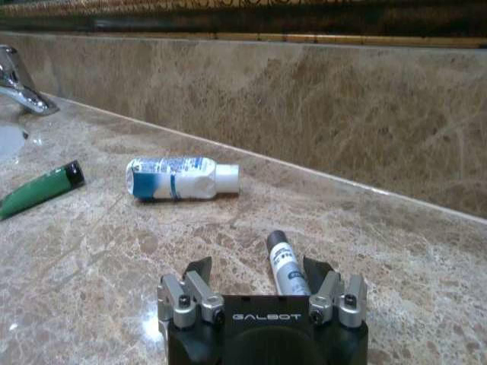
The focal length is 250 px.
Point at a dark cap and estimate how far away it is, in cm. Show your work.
Location: (277, 239)
Edges: (266, 245), (284, 233)
Span in pixels = sqrt((284 - 266)**2 + (245 - 233)**2) = 22 px
True span ~ 1.9 cm
Distance = focal length * true span / span in pixels = 250 * 1.9 / 22 = 21.6 cm
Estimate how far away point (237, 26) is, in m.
0.33
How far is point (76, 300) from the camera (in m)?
0.22
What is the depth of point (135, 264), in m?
0.25
